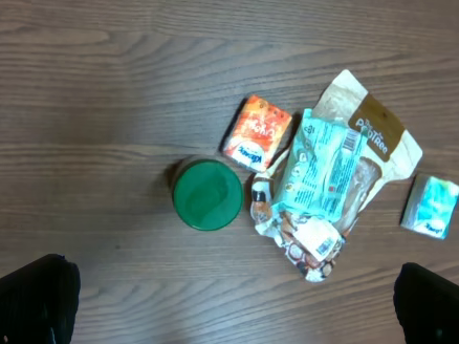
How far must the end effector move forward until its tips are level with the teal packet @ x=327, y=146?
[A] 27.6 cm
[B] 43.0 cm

A

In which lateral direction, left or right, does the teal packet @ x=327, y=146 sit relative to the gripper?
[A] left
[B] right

B

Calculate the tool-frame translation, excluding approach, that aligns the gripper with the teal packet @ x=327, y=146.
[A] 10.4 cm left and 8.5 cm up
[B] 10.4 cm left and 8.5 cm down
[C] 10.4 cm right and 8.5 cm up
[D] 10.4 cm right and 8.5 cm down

D

